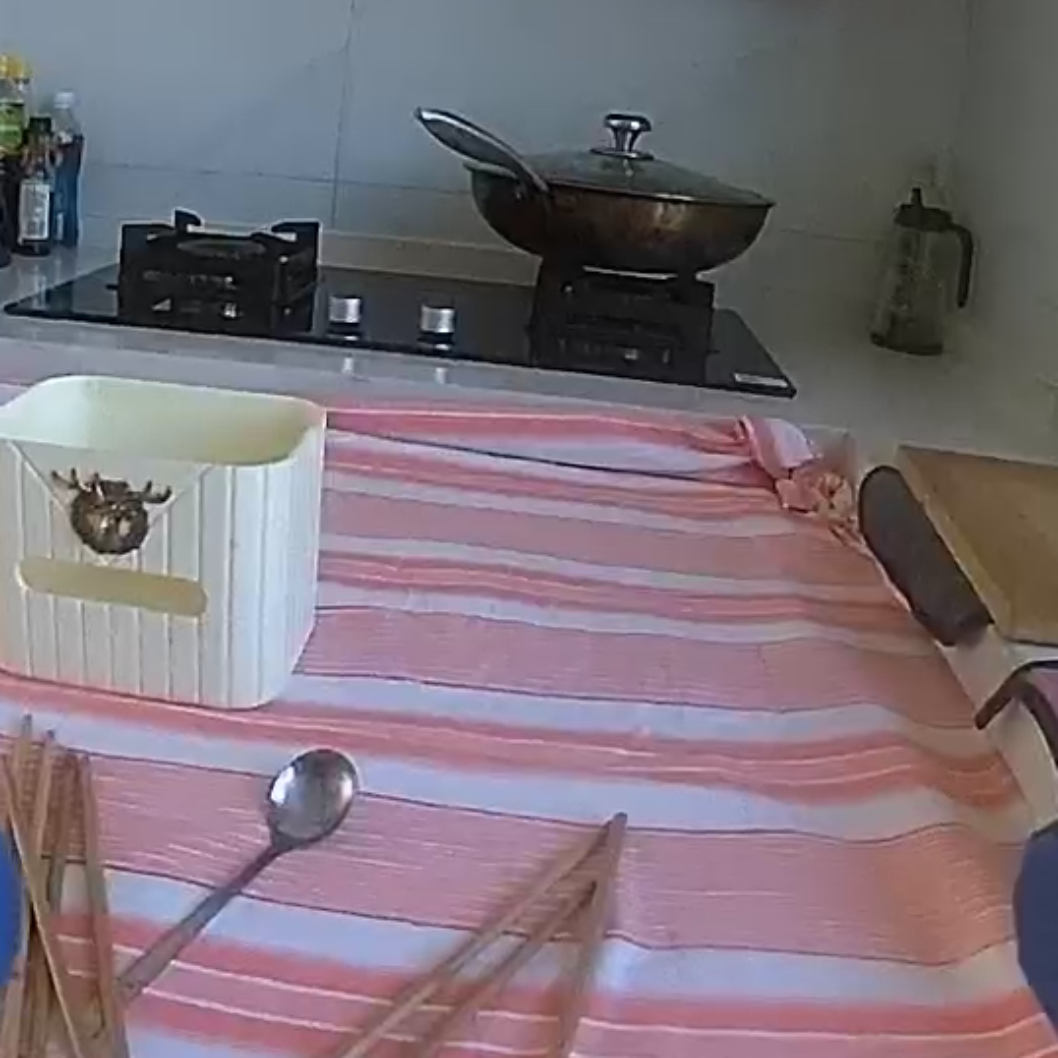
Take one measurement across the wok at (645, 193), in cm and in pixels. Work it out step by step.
True size ≈ 29.2 cm
Endpoints: (473, 183), (767, 200)
Size in pixels = √((767 − 473)² + (200 − 183)²) = 294 px
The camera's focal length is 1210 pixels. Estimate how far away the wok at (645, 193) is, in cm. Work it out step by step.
Distance from the camera = focal length × true size / size in pixels = 1210 × 29.2 / 294 = 120.2 cm
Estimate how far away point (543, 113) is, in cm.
147.0
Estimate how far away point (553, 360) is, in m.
1.10
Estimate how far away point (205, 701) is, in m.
0.56
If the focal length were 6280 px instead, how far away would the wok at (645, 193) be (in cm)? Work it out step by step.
Distance from the camera = focal length × true size / size in pixels = 6280 × 29.2 / 294 = 623.7 cm
